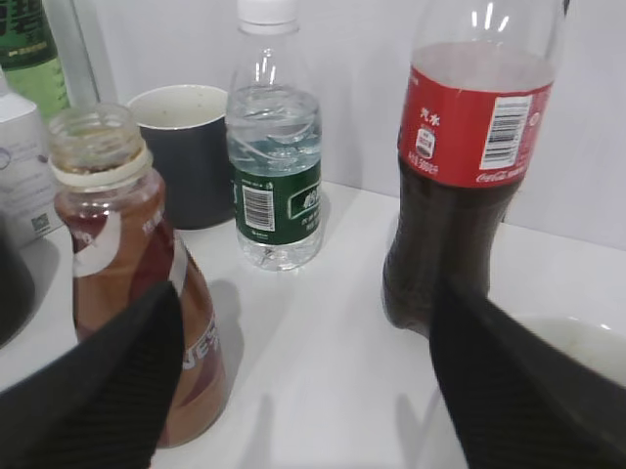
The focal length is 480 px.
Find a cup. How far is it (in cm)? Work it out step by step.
Location: (181, 117)
Edge pixels: (176, 85), (186, 228)
Size in pixels = sqrt((186 - 176)^2 + (228 - 85)^2) = 143 px
True size: about 11.4 cm
Depth = focal length * true size / size in pixels = 480 * 11.4 / 143 = 38.3 cm
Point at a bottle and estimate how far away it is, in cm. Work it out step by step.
Location: (272, 112)
Edge pixels: (227, 135), (321, 134)
Size in pixels = sqrt((321 - 227)^2 + (135 - 134)^2) = 94 px
True size: about 5.6 cm
Depth = focal length * true size / size in pixels = 480 * 5.6 / 94 = 28.6 cm
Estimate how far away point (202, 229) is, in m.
0.363
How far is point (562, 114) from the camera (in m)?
0.309
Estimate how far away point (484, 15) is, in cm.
19.2
